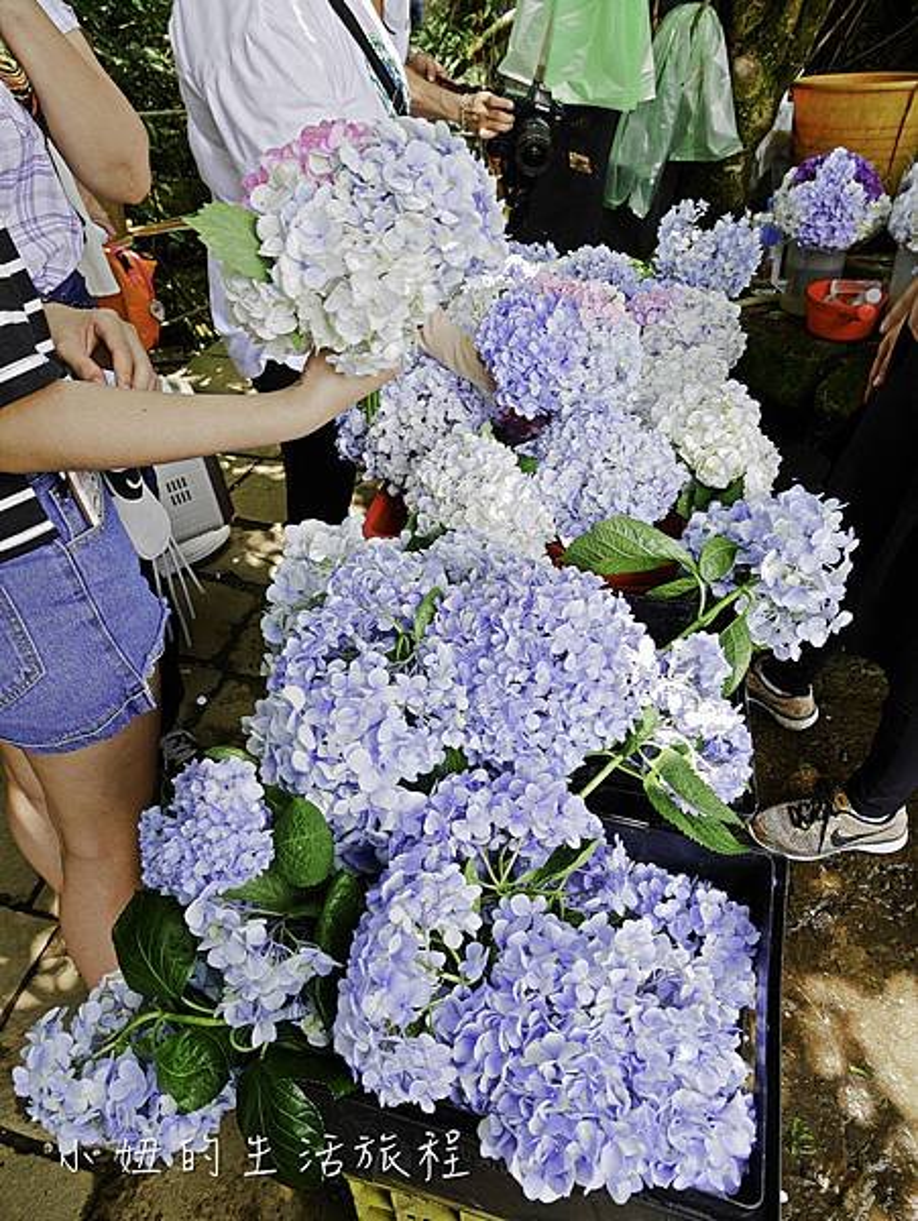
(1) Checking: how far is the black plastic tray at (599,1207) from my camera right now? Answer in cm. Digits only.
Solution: 106.3
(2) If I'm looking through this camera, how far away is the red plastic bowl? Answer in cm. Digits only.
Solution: 241.2
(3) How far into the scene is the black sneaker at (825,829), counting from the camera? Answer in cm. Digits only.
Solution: 205.9
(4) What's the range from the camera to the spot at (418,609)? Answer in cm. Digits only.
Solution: 118.1
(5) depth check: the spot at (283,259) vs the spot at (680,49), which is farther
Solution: spot at (680,49)
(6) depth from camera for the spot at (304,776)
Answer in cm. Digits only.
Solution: 109.4
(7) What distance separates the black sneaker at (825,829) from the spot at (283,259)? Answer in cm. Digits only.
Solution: 141.1
